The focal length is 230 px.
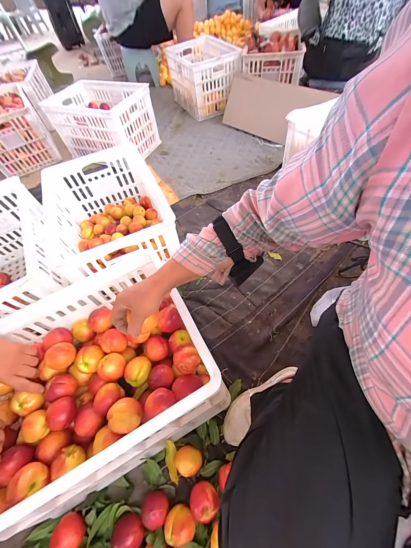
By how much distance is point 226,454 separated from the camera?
1.759 feet

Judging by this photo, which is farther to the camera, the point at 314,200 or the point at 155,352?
the point at 155,352

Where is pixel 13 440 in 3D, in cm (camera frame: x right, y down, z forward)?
(-37.9, 33.1, 44.6)

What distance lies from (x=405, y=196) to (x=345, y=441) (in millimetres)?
269

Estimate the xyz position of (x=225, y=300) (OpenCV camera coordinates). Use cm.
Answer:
(6.9, 9.1, 77.7)

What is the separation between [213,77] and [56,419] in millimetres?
1730

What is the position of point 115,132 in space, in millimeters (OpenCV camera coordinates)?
(-436, -686, 1091)

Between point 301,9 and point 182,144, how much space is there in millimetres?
1030

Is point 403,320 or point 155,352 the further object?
point 155,352

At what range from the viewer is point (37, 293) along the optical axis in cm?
57.9

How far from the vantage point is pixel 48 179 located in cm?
82.5

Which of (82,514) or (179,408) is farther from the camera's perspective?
(82,514)

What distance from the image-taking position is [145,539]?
452 millimetres

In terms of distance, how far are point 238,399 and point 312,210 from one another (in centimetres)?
52.2

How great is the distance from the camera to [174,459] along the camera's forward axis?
51.8 centimetres

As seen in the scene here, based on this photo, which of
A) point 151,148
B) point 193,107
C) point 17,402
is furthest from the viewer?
point 193,107

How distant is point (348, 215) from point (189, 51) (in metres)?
1.98

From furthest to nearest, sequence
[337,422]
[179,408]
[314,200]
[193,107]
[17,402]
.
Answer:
[193,107] → [17,402] → [179,408] → [337,422] → [314,200]

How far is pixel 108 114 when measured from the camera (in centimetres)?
104.6

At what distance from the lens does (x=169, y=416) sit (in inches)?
13.32

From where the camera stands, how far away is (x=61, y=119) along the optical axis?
1182 mm

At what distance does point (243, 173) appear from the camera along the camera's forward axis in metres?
1.16

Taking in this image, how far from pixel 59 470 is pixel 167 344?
278mm
